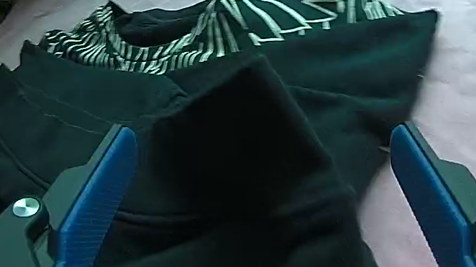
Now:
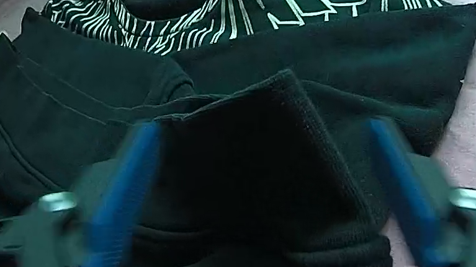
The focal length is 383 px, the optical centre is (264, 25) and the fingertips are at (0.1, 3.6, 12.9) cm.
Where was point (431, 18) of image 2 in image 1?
[393, 25]
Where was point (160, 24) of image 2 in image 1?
[153, 49]
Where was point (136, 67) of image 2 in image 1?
[132, 86]
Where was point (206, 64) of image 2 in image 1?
[197, 79]
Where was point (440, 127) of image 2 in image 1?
[403, 115]
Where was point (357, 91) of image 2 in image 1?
[330, 90]
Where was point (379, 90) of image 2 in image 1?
[349, 88]
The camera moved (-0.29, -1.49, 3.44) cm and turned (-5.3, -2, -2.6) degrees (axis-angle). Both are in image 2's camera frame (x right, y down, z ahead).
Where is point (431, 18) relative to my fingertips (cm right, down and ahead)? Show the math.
Same point in image 1: (393, 25)
Lens distortion: too large to triangulate
Estimated depth ≈ 21.4 cm
Right of the camera ≈ 10.0 cm
Down from the camera ≈ -0.4 cm
From the fingertips = (right, down, depth) - fingertips = (10.0, -0.4, 21.4) - (0.1, 3.6, 12.9) = (9.9, -4.0, 8.5) cm
Would the fingertips close on that exact spot? no
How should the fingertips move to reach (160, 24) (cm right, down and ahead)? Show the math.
Same point in image 1: (153, 49)
Lens distortion: small
With the camera's turn undone = (153, 49) rotated by (5.3, 2, 2.6) degrees = (167, 9)
Shift in y = 9 - 24 = -15 px
Pixels from centre = 9 - 25 = -16 px
Depth = (focal length · move down - pixels from centre · move ahead) / shift = (383 · (-1.49) - (-16) · 3.44) / (-15) = (-570.67 - (-55.04)) / (-15) = -515.63 / (-15) = 34.4 cm
Right of the camera ≈ -9.6 cm
Down from the camera ≈ -0.1 cm
From the fingertips = (right, down, depth) - fingertips = (-9.6, -0.1, 34.4) - (0.1, 3.6, 12.9) = (-9.7, -3.7, 21.5) cm
Would the fingertips close on that exact spot? no
